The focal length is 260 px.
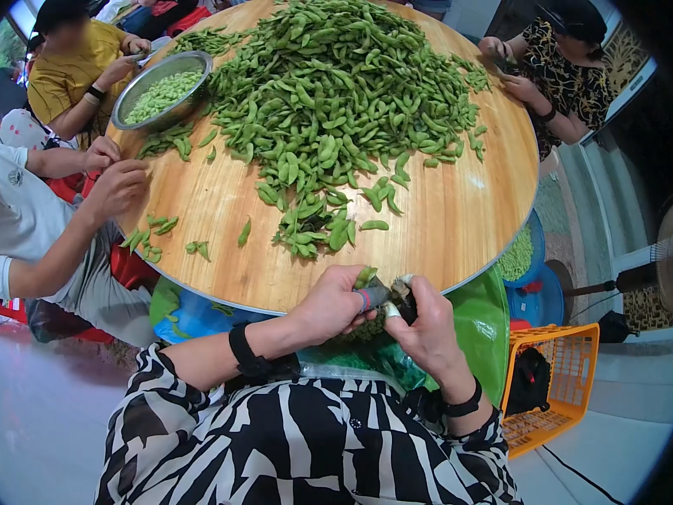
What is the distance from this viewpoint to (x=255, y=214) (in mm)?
377

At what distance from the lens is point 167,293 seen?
0.438 meters

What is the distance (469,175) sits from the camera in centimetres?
42.2

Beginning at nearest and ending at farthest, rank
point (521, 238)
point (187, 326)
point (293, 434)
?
point (293, 434), point (187, 326), point (521, 238)

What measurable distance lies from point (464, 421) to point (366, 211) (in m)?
0.341

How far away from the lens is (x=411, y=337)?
0.265 meters

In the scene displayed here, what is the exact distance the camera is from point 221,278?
13.84 inches

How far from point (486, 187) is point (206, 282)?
513 millimetres

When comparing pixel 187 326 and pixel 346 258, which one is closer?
pixel 346 258

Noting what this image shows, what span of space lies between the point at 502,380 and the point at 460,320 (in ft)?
0.532

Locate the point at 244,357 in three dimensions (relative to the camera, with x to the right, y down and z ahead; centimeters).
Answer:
(-9.9, 11.4, 25.2)

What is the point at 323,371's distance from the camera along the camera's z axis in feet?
1.100

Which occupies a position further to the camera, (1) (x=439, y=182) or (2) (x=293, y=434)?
(1) (x=439, y=182)

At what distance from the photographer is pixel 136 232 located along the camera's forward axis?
0.348m

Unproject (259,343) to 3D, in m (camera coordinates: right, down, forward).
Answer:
(-0.080, 0.095, 0.250)

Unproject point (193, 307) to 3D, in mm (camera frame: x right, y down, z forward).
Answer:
(-271, 103, 431)

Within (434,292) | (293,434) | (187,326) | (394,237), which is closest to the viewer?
(293,434)

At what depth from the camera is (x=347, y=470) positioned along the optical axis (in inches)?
5.90

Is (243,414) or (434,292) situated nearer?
(243,414)

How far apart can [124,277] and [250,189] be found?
0.655 meters

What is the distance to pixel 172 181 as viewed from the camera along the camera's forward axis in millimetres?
381

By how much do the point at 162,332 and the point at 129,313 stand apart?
0.238 metres

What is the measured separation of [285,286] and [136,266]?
2.272 ft
